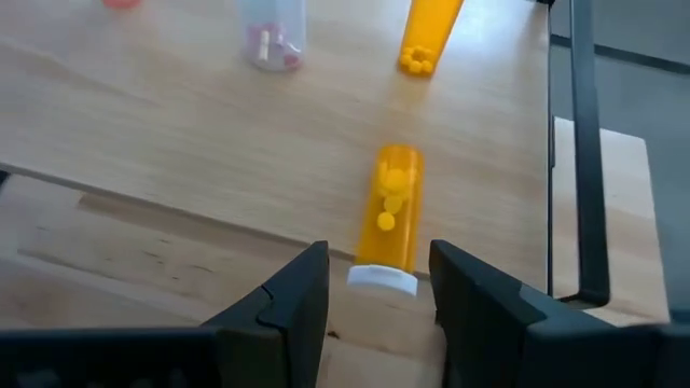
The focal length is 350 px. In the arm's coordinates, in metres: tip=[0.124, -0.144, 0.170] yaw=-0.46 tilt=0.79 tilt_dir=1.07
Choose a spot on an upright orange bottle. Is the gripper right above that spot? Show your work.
Upright orange bottle: at (430, 36)
Where the gripper would land: (378, 267)
Offset right in the image ≈ 0.029 m
Offset up in the image ≈ 0.115 m
Image right, in the arm's axes = (cos(yaw), sin(yaw)) = (cos(-0.46), sin(-0.46)) = (0.896, -0.444)
Image up, in the arm's axes = (-sin(yaw), cos(yaw)) = (0.444, 0.896)
Move = offset right · image right + offset up · image up = 0.029 · (0.896, -0.444) + 0.115 · (0.444, 0.896) = (0.077, 0.090) m
Goal = tip + move = (0.124, -0.144) + (0.077, 0.090) = (0.201, -0.054) m
Distance to move = √(0.077² + 0.090²) = 0.118 m
Lined up (within 0.02 m)? 0.118 ≥ 0.02, so no
